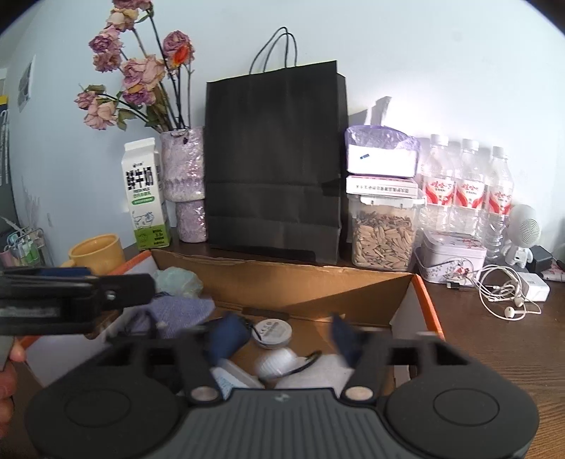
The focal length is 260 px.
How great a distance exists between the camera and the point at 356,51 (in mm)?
368

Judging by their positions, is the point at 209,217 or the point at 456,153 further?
the point at 209,217

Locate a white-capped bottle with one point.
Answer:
[275, 363]

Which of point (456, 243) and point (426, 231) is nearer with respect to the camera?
point (456, 243)

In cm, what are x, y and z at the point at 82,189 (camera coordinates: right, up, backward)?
(-83.1, 26.9, -83.0)

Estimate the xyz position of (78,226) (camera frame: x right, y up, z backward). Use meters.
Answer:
(-0.943, 0.132, -0.937)

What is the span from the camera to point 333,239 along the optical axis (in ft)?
1.363

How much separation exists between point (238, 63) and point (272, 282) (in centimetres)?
47.3

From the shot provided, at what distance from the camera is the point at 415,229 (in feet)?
1.195

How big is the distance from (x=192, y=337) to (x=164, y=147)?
0.488 meters

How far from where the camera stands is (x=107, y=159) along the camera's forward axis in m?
0.709

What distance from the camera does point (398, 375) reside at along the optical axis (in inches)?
7.36

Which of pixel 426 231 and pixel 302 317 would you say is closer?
pixel 302 317

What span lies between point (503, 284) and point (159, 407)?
46.0 centimetres

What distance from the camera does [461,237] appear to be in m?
0.365

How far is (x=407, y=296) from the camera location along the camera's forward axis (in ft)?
0.798

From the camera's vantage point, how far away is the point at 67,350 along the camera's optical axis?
0.182 metres

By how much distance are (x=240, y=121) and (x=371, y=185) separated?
0.251 m
